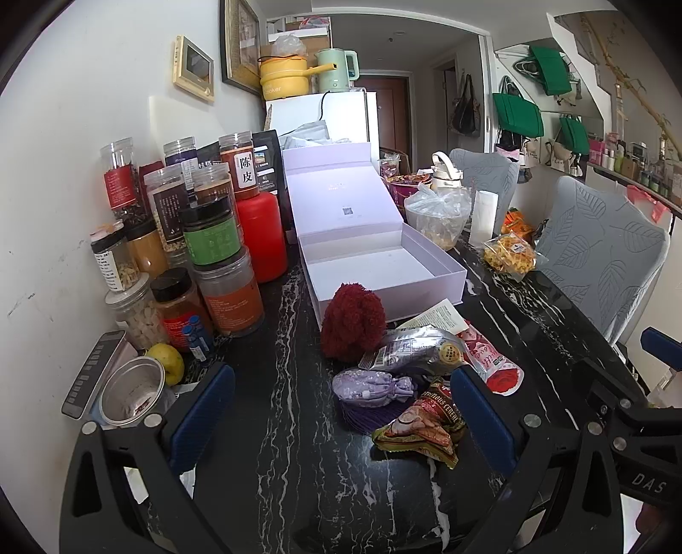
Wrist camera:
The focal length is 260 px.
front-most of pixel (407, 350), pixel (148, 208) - Pixel (407, 350).
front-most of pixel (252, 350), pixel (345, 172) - Pixel (252, 350).
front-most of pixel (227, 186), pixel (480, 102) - Pixel (227, 186).
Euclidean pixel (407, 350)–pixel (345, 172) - 19.5 inches.
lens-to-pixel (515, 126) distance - 52.8 inches.
